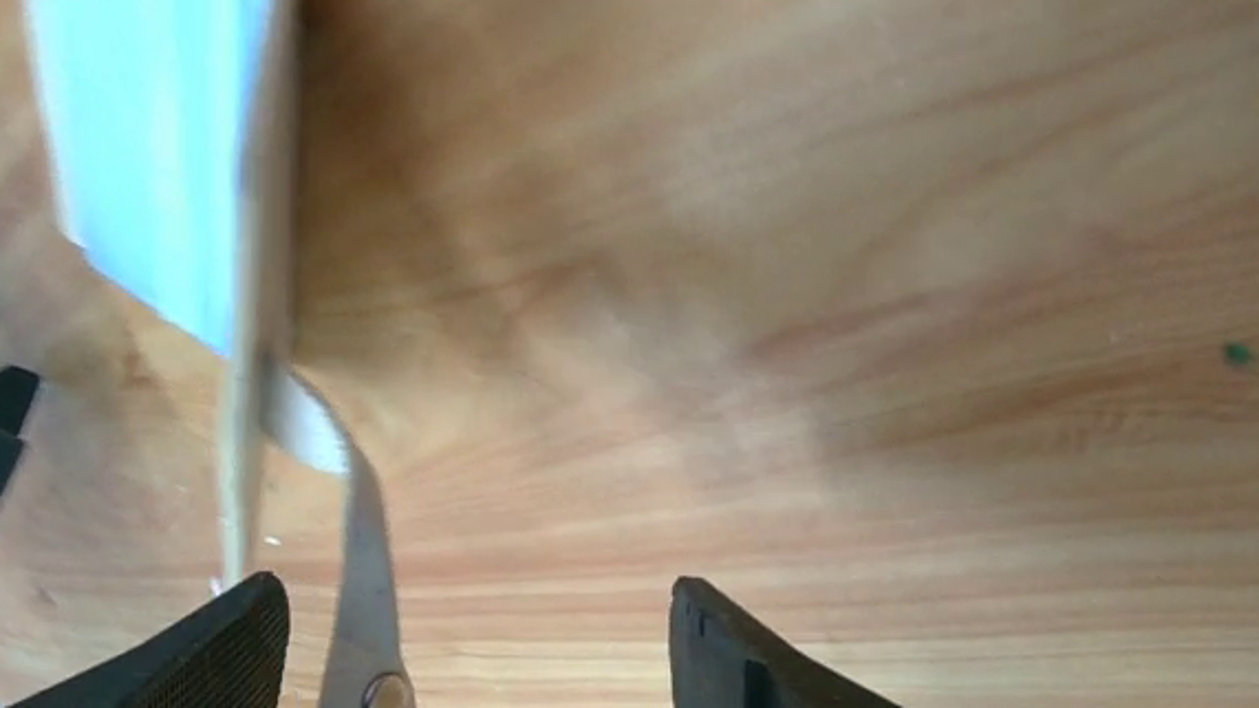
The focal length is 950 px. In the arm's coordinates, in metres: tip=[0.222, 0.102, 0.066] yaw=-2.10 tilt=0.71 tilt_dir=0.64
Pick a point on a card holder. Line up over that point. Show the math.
Card holder: pixel (261, 281)
Spot straight below the gripper: (654, 454)
Error right in the picture ≈ -0.091 m
Error up in the picture ≈ 0.016 m
Picture right, in the arm's axes = (cos(yaw), sin(yaw)) = (cos(-2.10), sin(-2.10)) = (-0.505, -0.863)
Picture up, in the arm's axes = (-sin(yaw), cos(yaw)) = (0.863, -0.505)
Move = error right × picture right + error up × picture up = -0.091 × (-0.505, -0.863) + 0.016 × (0.863, -0.505) = (0.060, 0.070) m
Target = tip + move = (0.222, 0.102) + (0.060, 0.070) = (0.282, 0.172) m
Length of the move = √(0.060² + 0.070²) = 0.092 m
Lined up before the move (within 0.02 m)? 0.092 ≥ 0.02, so no
